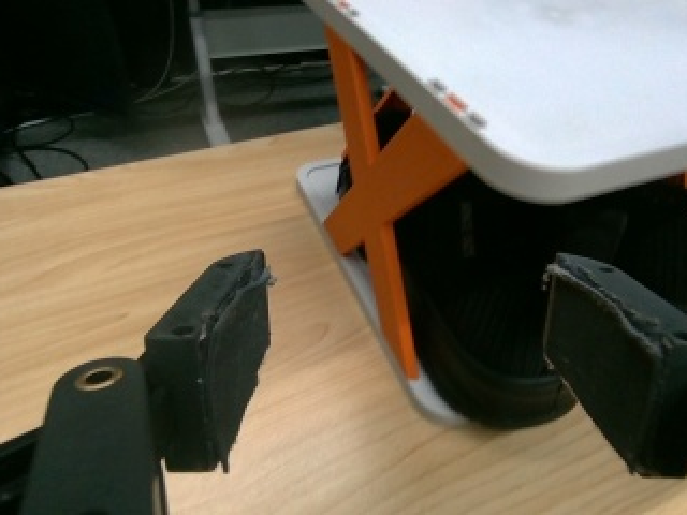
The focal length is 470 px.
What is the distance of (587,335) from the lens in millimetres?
85

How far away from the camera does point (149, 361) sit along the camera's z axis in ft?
0.23

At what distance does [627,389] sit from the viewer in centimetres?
7.4

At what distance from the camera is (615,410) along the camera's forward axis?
0.08m

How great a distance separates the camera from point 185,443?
0.07 meters

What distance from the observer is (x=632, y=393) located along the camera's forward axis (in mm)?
73

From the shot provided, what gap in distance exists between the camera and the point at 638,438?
72mm

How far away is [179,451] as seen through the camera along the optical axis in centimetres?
7.5

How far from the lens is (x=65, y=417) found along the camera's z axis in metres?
0.06
